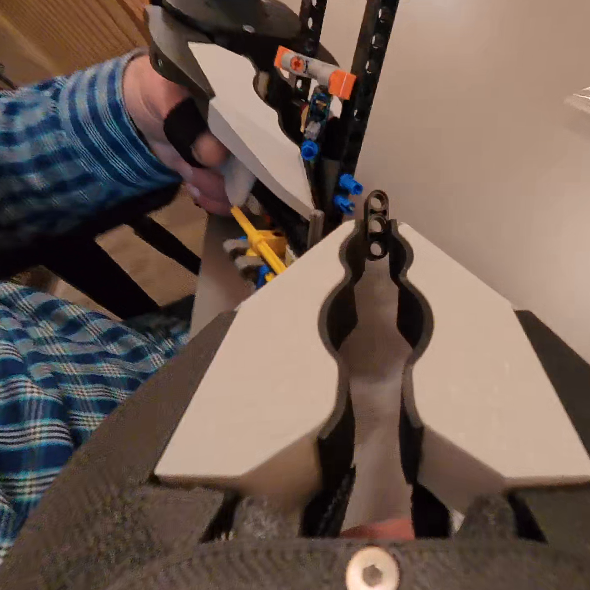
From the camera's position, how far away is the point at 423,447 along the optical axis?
2.74 inches

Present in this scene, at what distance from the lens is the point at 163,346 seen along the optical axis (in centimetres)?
34.8

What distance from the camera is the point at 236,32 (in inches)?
8.56

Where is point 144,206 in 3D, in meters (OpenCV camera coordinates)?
(-0.123, -0.078, 0.412)

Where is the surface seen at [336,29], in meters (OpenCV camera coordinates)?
(0.040, -0.242, 0.391)

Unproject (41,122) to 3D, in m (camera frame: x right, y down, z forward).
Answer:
(-0.171, -0.123, 0.345)

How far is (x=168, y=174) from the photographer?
336 mm

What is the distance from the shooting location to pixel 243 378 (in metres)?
0.082

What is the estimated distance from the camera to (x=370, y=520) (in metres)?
0.173

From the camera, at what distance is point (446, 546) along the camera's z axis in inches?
2.03

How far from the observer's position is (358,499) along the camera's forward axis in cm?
18.0

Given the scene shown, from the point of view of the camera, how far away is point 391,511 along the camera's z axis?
170 millimetres
